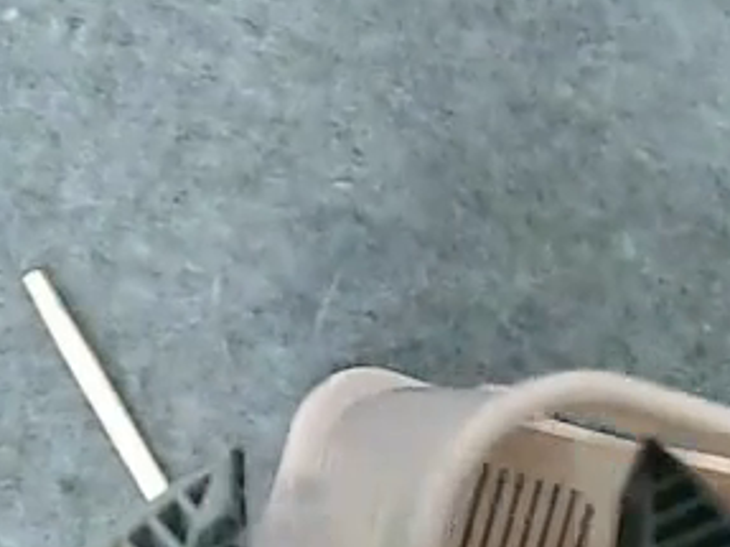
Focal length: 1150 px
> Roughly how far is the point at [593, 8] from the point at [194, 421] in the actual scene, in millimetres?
The distance separating the point at [593, 8] and the point at [194, 421] is roughly 134 millimetres.
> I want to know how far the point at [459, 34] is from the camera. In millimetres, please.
The distance between the camera and the point at [459, 34] comes out to 272 millimetres.
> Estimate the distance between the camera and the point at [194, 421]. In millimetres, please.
In camera coordinates, the point at [194, 421] has a depth of 251 millimetres.
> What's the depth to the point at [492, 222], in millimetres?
In this image, the depth of the point at [492, 222] is roughly 271 millimetres.
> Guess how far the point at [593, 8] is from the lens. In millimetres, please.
The distance between the camera and the point at [593, 8] comes out to 278 millimetres.
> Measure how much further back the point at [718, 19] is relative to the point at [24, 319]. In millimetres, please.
Behind the point at [24, 319], at a greater camera distance, sits the point at [718, 19], by 44 millimetres.
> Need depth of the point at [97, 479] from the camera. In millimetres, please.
The distance from the camera to the point at [97, 479] is 241 millimetres.
